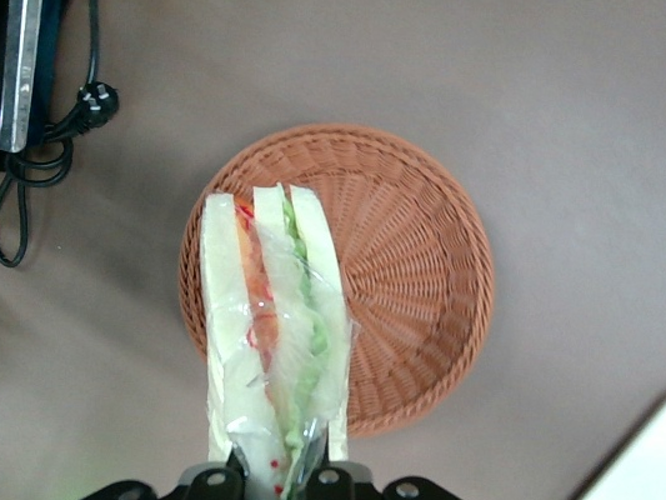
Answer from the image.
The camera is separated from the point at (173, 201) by 51.4 cm.
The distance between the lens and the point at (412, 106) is 46.5 cm.
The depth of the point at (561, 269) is 46.4 cm.
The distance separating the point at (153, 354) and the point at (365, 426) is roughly 25.3 cm.
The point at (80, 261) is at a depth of 53.9 cm.
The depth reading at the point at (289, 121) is 48.4 cm.
